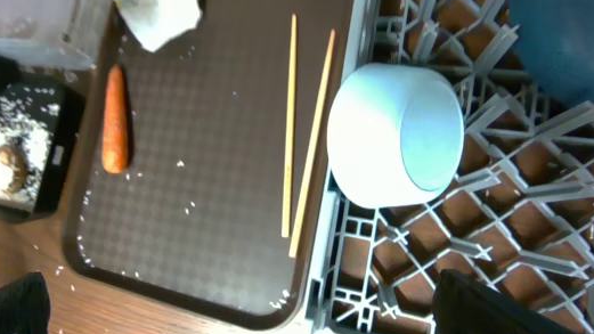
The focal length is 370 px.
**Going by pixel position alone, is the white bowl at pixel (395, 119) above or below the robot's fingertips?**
Above

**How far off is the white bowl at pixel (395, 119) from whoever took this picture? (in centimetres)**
24.6 cm

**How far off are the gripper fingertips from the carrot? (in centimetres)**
38.7 cm

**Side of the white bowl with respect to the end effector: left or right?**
Right

